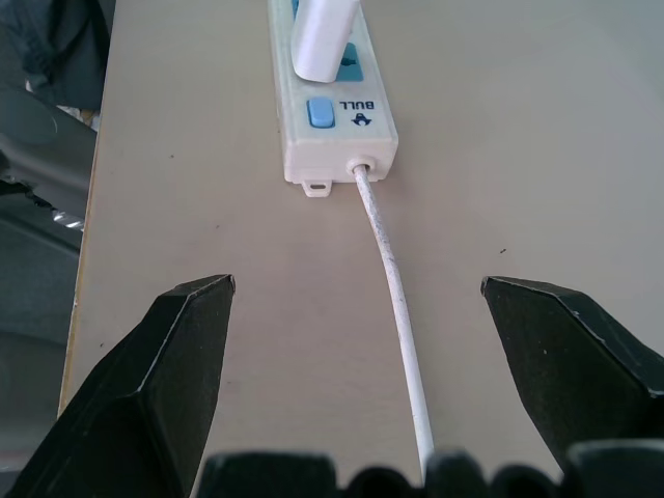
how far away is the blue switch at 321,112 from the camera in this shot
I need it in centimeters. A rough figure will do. approx. 20 centimeters
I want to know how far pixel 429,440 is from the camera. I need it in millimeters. approx. 152 millimeters
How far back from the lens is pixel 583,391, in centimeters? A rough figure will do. approx. 7 centimeters
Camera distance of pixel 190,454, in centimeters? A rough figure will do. approx. 7 centimeters
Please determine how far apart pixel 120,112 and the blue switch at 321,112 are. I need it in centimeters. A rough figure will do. approx. 13 centimeters
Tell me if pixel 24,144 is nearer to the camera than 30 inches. yes
